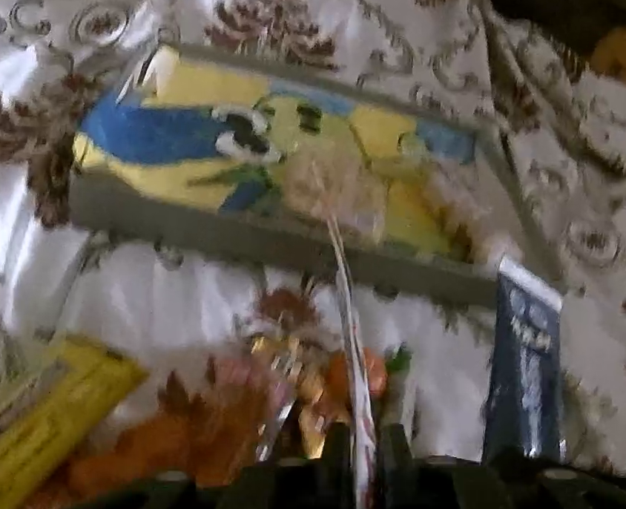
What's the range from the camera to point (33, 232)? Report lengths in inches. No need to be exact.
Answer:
Approx. 11 in.
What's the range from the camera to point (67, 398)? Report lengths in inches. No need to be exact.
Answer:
Approx. 8 in.
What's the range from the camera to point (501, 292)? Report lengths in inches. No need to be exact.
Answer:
Approx. 10 in.
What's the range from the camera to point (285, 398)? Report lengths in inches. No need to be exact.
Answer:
Approx. 9 in.
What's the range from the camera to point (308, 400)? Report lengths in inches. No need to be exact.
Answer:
Approx. 10 in.
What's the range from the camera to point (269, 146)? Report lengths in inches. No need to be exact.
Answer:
Approx. 18 in.
